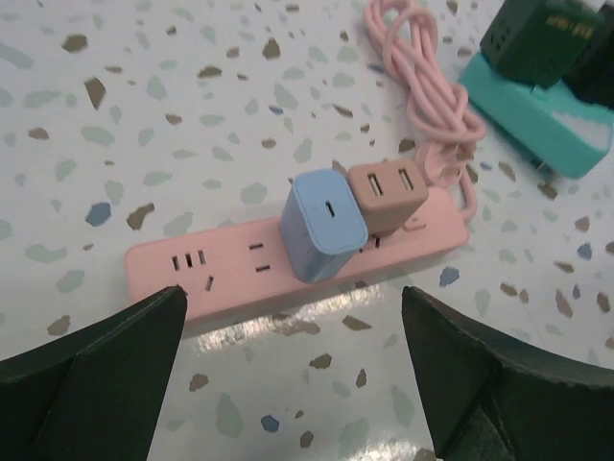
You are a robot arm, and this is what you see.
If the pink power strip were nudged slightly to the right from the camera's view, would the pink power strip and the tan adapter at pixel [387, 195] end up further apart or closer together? Closer together.
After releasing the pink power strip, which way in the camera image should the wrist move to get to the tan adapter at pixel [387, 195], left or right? Right.
